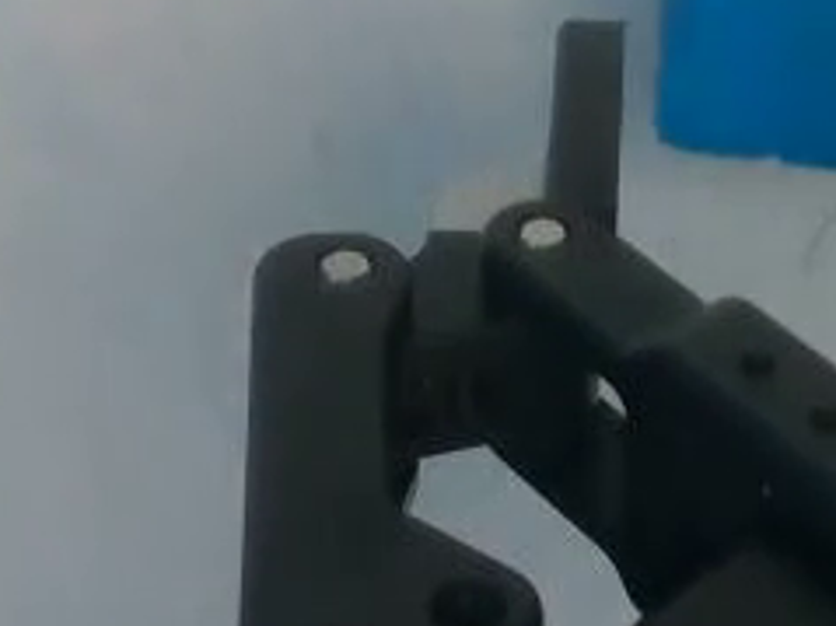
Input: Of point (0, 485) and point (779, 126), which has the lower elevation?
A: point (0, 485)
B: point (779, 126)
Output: A
